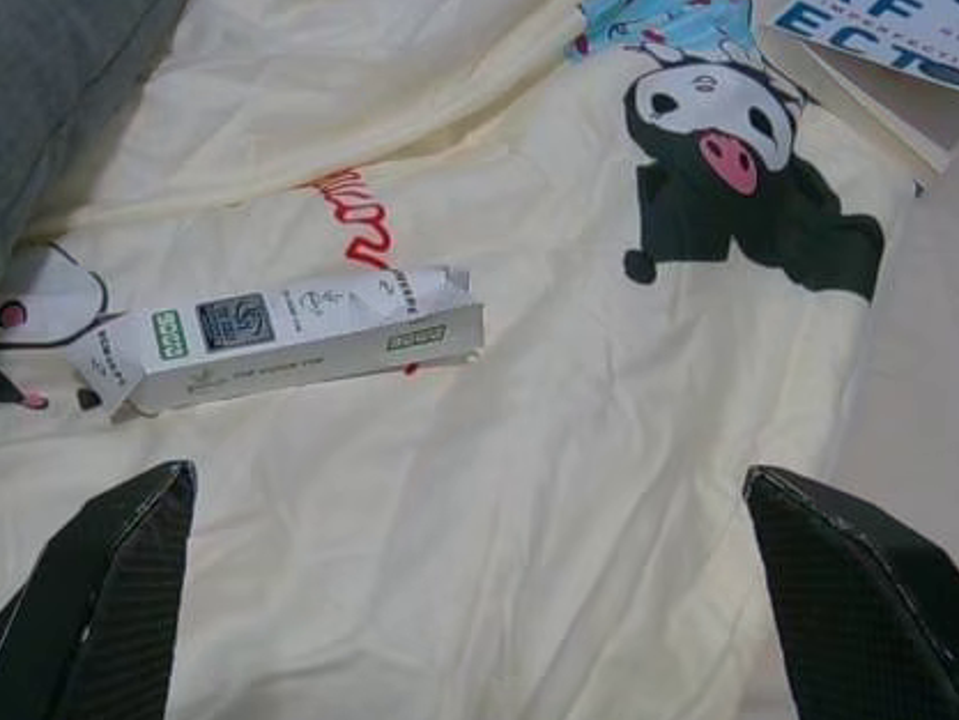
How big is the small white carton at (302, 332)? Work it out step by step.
Actual span ≈ 14.6 cm
Endpoints: (80, 372), (476, 301)
Span in pixels = √((476 - 80)² + (372 - 301)²) = 402 px
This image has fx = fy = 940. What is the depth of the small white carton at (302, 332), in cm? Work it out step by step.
Depth = focal length × actual span / span in pixels = 940 × 14.6 / 402 = 34.1 cm
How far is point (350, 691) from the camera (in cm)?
31.3
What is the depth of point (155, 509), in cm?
9.9
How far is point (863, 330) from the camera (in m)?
0.46
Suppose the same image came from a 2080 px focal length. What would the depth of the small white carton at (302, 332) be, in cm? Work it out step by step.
Depth = focal length × actual span / span in pixels = 2080 × 14.6 / 402 = 75.5 cm
